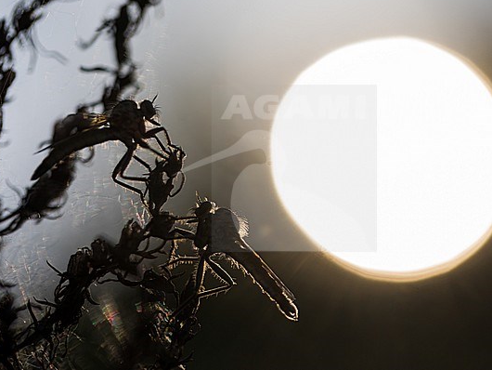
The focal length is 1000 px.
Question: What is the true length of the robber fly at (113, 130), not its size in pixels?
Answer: 2 cm

